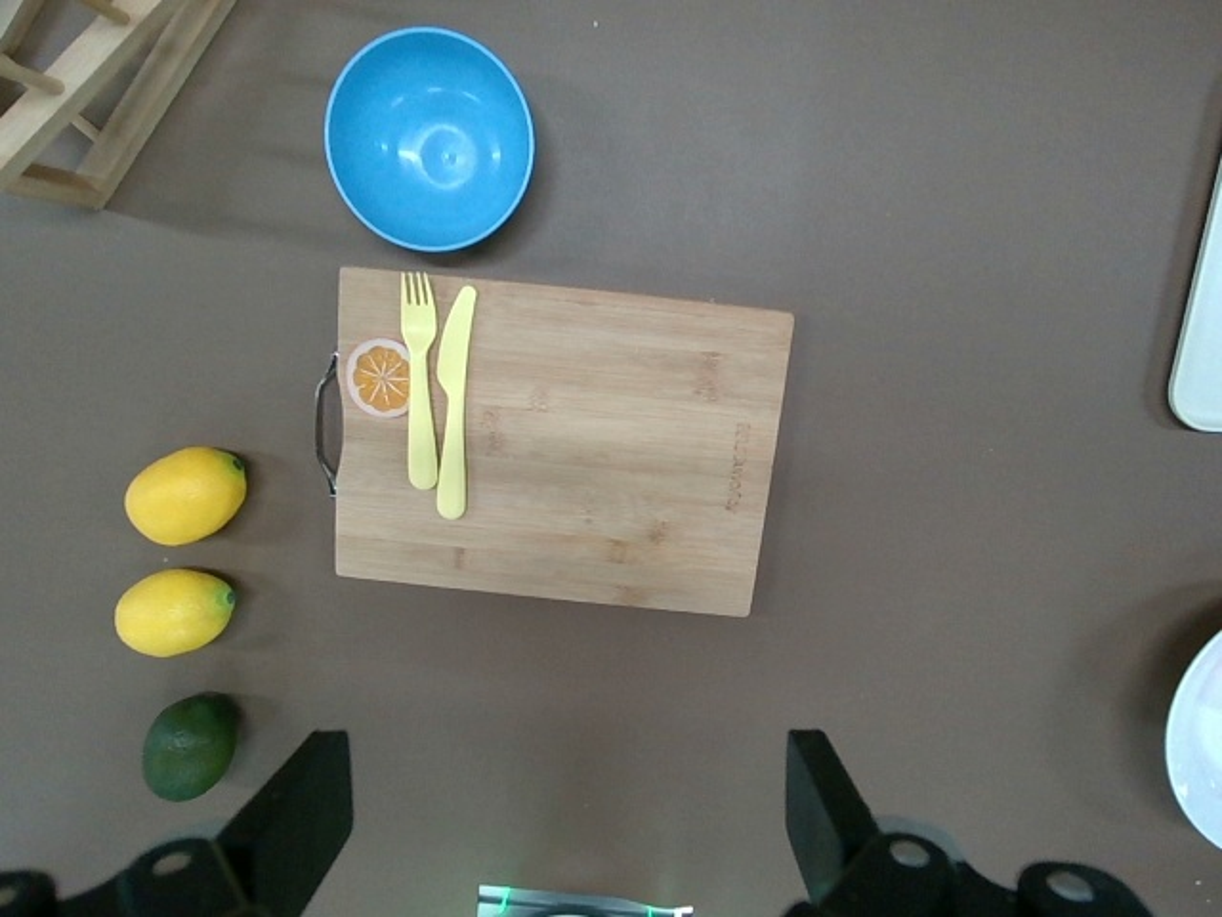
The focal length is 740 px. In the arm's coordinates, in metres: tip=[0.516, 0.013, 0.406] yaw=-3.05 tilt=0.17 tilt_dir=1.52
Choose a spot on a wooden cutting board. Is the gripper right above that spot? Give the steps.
Wooden cutting board: pixel (625, 411)
Going straight down, the gripper lands at: (615, 411)
Error right in the picture ~ 0.008 m
Error up in the picture ~ 0.000 m
Picture right, in the arm's axes = (cos(yaw), sin(yaw)) = (cos(-3.05), sin(-3.05)) = (-0.996, -0.091)
Picture up, in the arm's axes = (-sin(yaw), cos(yaw)) = (0.091, -0.996)
Move = error right * picture right + error up * picture up = 0.008 * (-0.996, -0.091) + 0.000 * (0.091, -0.996) = (-0.008, -0.001) m
Goal = tip + move = (0.516, 0.013) + (-0.008, -0.001) = (0.508, 0.012) m
Distance to move = sqrt((-0.008)**2 + (-0.001)**2) = 0.008 m
Lined up (within 0.02 m)? 0.008 < 0.02, so yes
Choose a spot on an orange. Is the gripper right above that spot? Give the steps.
Orange: pixel (379, 386)
Going straight down, the gripper lands at: (615, 411)
Error right in the picture ~ -0.171 m
Error up in the picture ~ 0.024 m
Picture right, in the arm's axes = (cos(yaw), sin(yaw)) = (cos(-3.05), sin(-3.05)) = (-0.996, -0.091)
Picture up, in the arm's axes = (-sin(yaw), cos(yaw)) = (0.091, -0.996)
Move = error right * picture right + error up * picture up = -0.171 * (-0.996, -0.091) + 0.024 * (0.091, -0.996) = (0.173, -0.008) m
Goal = tip + move = (0.516, 0.013) + (0.173, -0.008) = (0.689, 0.005) m
Distance to move = sqrt(0.173**2 + (-0.008)**2) = 0.173 m
Lined up (within 0.02 m)? 0.173 >= 0.02, so no
